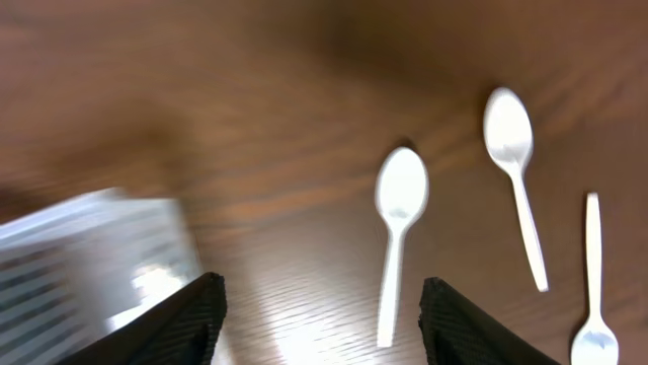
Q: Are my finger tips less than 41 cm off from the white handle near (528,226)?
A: Yes.
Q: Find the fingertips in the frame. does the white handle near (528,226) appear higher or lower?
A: Higher.
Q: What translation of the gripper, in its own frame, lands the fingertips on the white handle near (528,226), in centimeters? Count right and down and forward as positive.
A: 17.3, 7.7, 16.3
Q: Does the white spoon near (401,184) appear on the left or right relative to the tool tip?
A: right
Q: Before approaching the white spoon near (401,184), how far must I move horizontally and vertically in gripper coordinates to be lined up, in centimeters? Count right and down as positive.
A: 6.6, 4.5
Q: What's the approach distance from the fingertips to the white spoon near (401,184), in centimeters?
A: 17.7
